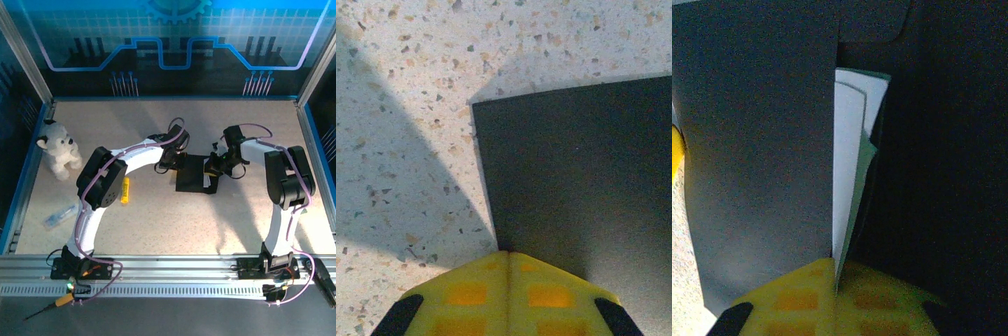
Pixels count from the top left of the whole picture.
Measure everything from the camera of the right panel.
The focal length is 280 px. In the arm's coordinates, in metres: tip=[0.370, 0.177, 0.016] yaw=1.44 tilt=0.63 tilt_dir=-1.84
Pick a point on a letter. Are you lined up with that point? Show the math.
Letter: pixel (849, 161)
Where the gripper would land, going straight down: (846, 263)
Gap right in the picture ≈ 0.007 m
Gap up in the picture ≈ 0.043 m
Picture right, in the arm's axes = (cos(yaw), sin(yaw)) = (cos(1.44), sin(1.44)) = (0.130, 0.991)
Picture up, in the arm's axes = (-sin(yaw), cos(yaw)) = (-0.991, 0.130)
Move = gap right × picture right + gap up × picture up = 0.007 × (0.130, 0.991) + 0.043 × (-0.991, 0.130) = (-0.042, 0.013) m
Target = tip + move = (0.370, 0.177) + (-0.042, 0.013) = (0.328, 0.190) m
Distance to move = √((-0.042)² + 0.013²) = 0.044 m
Lined up (within 0.02 m)? 0.044 ≥ 0.02, so no
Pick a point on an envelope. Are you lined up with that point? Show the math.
Envelope: pixel (754, 140)
Where the gripper would land, going straight down: (846, 263)
Gap right in the picture ≈ -0.039 m
Gap up in the picture ≈ 0.040 m
Picture right, in the arm's axes = (cos(yaw), sin(yaw)) = (cos(1.44), sin(1.44)) = (0.130, 0.991)
Picture up, in the arm's axes = (-sin(yaw), cos(yaw)) = (-0.991, 0.130)
Move = gap right × picture right + gap up × picture up = -0.039 × (0.130, 0.991) + 0.040 × (-0.991, 0.130) = (-0.045, -0.033) m
Target = tip + move = (0.370, 0.177) + (-0.045, -0.033) = (0.325, 0.144) m
Distance to move = √((-0.045)² + (-0.033)²) = 0.056 m
Lined up (within 0.02 m)? 0.056 ≥ 0.02, so no
